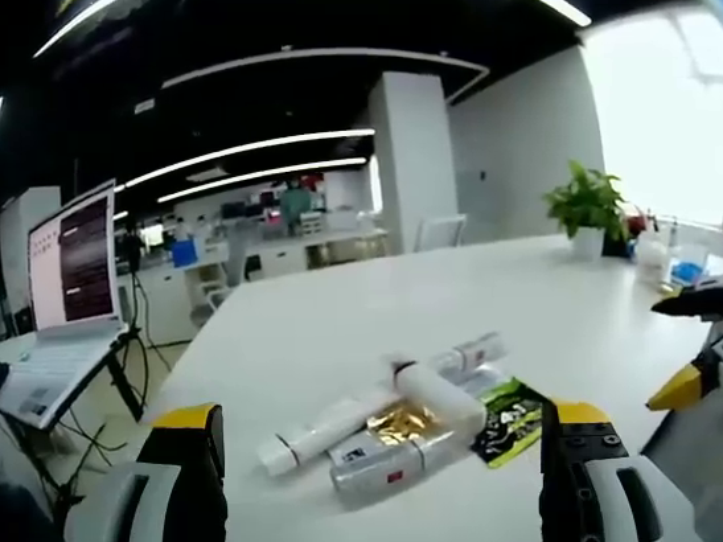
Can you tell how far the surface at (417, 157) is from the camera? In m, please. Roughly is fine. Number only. 2.6
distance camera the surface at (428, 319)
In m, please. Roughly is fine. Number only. 0.5
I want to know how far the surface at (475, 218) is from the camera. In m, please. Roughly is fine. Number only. 3.1
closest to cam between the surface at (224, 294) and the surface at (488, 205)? surface at (224, 294)
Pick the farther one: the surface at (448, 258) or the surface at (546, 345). surface at (448, 258)
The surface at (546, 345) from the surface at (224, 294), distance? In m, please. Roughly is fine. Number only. 2.1
